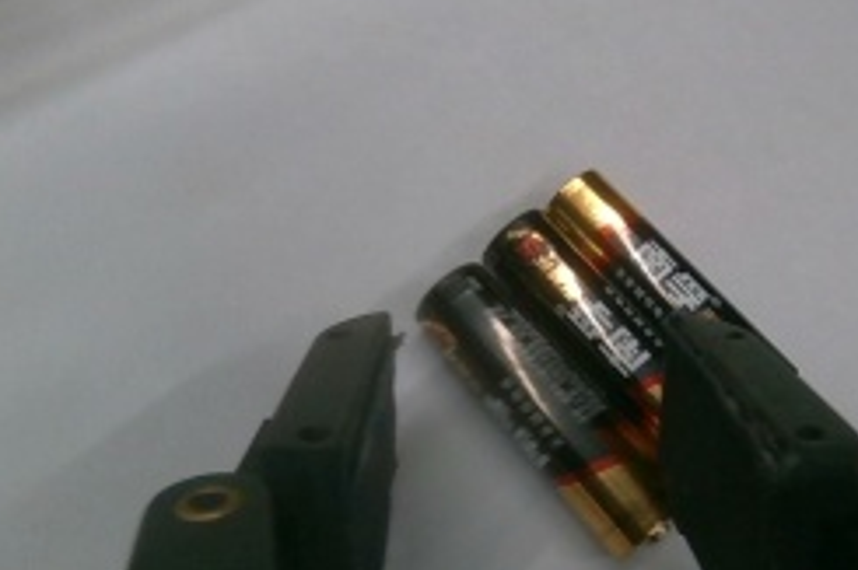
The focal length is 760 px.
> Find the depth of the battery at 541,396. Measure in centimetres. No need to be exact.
That's 12 cm.
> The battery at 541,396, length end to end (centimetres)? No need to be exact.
I'd guess 5 cm.
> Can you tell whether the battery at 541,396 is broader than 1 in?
nope
